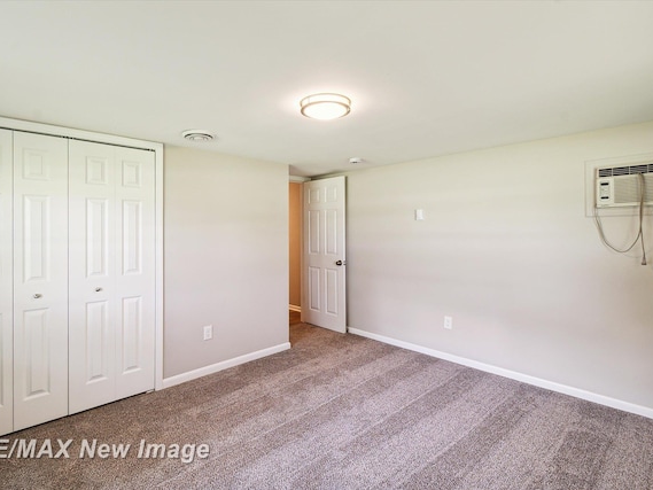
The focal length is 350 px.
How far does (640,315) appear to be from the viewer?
2.61 meters

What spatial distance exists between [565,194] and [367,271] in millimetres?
2138

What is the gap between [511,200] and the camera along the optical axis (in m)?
3.17

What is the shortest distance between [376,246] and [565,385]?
217cm

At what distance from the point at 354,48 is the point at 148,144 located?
2056mm

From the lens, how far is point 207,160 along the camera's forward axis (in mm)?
3162

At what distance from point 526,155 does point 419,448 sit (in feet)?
8.19

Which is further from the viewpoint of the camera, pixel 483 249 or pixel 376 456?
pixel 483 249

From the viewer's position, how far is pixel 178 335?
302 centimetres

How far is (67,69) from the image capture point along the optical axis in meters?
1.55

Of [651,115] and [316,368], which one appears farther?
[316,368]

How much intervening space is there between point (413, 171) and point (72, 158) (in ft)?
10.3

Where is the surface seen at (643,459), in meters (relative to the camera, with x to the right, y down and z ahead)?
(1.87, 1.27, 2.13)

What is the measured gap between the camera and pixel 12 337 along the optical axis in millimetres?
2209

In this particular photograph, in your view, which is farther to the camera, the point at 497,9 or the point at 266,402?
the point at 266,402

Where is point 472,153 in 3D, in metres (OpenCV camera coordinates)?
(1.40, -0.89, 3.40)

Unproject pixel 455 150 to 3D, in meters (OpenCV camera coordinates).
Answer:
(1.22, -0.90, 3.36)

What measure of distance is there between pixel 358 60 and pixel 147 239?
2.20 m

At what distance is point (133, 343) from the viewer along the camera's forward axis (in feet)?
9.03

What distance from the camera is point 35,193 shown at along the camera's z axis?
2.27 metres

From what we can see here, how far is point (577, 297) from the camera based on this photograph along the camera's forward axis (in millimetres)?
2849

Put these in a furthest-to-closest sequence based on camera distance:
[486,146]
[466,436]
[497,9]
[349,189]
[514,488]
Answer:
[349,189], [486,146], [466,436], [514,488], [497,9]

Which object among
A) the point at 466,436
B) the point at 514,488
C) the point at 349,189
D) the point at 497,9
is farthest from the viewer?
the point at 349,189
